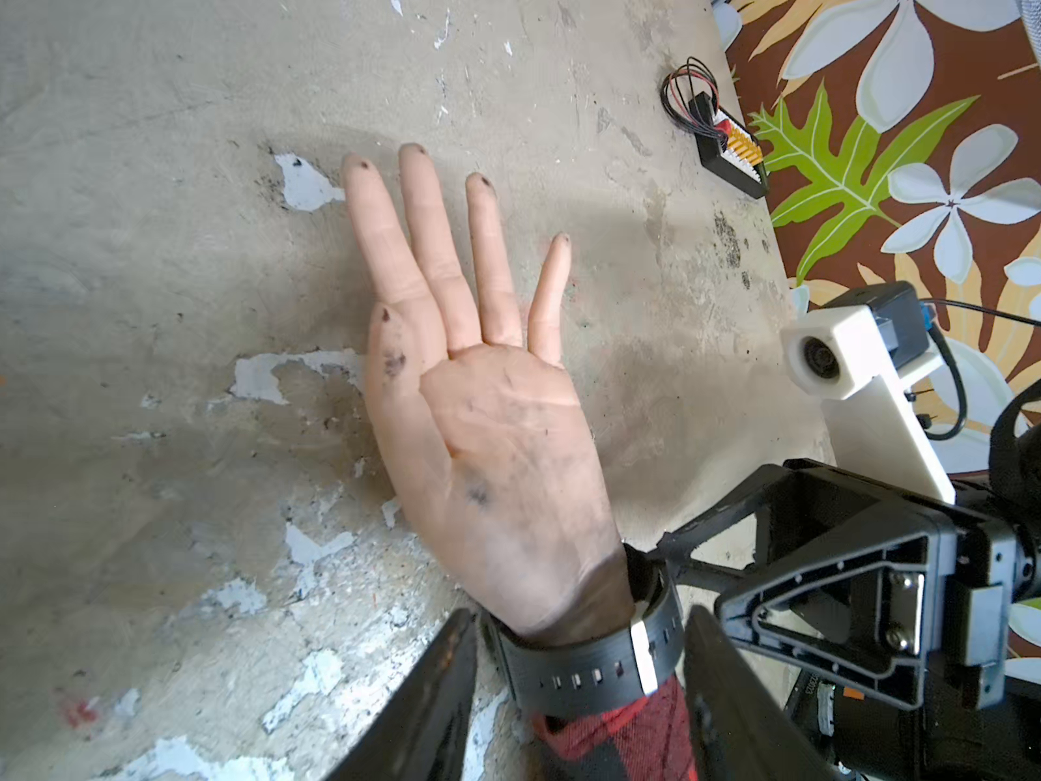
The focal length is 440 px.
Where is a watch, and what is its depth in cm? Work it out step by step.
Position in the image: (579, 679)
Edge pixels: (507, 683), (678, 600)
Size in pixels = √((678 − 507)² + (683 − 600)²) = 190 px
Real size ≈ 6.8 cm
Depth = focal length × real size ÷ size in pixels = 440 × 6.8 ÷ 190 = 15.7 cm
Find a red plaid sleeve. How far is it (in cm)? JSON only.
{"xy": [631, 744], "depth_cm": 16.8}
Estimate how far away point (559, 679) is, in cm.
14.7
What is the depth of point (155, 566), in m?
0.121
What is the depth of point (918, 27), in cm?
50.5
